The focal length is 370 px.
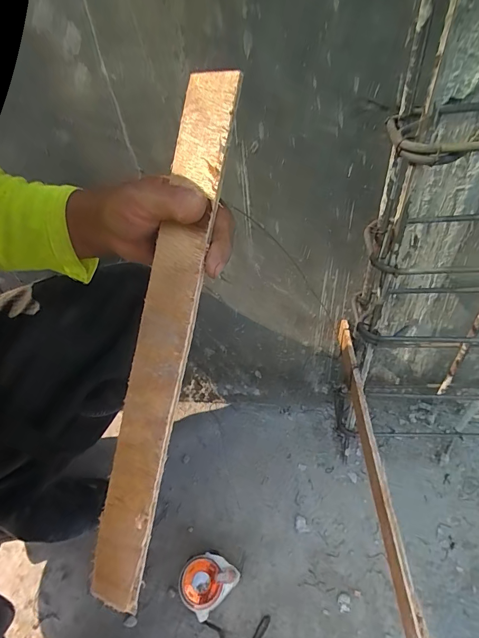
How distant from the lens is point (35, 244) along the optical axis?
0.32 meters

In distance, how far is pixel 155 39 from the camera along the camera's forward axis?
1.128 feet

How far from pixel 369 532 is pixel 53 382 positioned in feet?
1.66

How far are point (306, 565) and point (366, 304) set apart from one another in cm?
39.0

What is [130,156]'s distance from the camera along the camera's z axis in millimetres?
418

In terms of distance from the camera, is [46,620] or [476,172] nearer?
[476,172]

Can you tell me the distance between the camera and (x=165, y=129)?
40.2 centimetres

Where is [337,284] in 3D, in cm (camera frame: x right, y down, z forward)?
(14.0, -4.9, 52.2)

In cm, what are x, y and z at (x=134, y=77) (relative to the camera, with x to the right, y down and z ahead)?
(-10.6, -24.5, 37.0)

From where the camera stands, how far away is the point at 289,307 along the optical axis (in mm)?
558

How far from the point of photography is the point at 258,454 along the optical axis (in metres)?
0.67

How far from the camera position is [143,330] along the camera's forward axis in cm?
26.4

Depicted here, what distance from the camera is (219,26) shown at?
33.6 cm

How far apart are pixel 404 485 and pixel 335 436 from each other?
132 mm

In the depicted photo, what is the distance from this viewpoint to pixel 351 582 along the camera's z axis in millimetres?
515

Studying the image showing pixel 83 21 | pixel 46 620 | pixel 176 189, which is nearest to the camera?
pixel 176 189

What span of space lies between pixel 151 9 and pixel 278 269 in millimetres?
307

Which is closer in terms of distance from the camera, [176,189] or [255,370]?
[176,189]

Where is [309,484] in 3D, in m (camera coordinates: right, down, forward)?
(0.119, 0.282, 0.621)

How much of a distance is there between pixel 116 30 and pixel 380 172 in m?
0.29

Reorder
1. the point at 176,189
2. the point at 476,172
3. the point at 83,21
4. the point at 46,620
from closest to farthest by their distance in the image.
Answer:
the point at 176,189
the point at 83,21
the point at 476,172
the point at 46,620

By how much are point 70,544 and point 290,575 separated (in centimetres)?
34.5

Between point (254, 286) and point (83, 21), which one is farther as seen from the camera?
point (254, 286)
